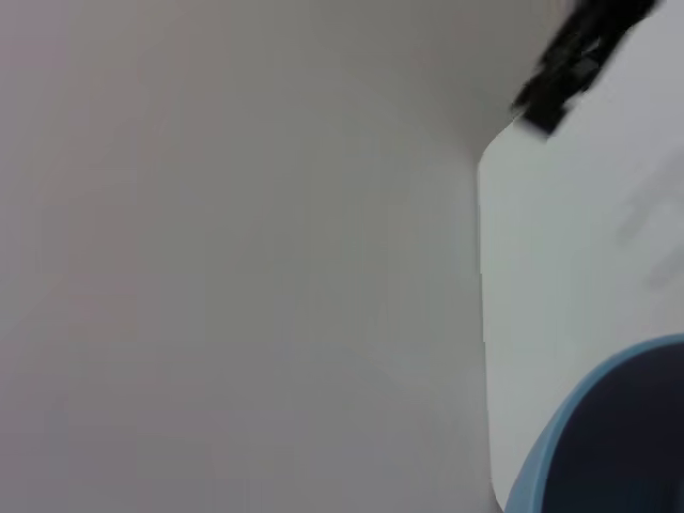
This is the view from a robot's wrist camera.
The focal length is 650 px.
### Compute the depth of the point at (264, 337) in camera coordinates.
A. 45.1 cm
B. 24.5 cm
A

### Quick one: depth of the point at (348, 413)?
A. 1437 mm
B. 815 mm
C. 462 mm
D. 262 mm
C

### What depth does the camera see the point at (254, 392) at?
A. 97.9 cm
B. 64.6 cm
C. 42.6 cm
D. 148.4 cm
C

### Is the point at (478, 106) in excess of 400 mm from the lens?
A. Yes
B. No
A

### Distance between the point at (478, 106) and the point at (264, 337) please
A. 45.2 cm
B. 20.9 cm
A

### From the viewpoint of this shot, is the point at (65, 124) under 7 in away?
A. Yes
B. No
B

